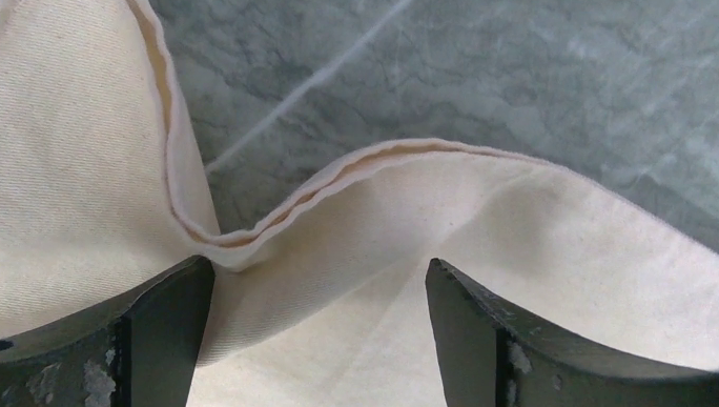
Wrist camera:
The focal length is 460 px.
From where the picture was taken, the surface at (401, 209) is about 15 centimeters away.
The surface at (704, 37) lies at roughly 15 centimeters from the camera.
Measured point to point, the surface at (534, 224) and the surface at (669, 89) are 6 centimeters apart.
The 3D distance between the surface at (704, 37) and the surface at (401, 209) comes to 11 centimeters.
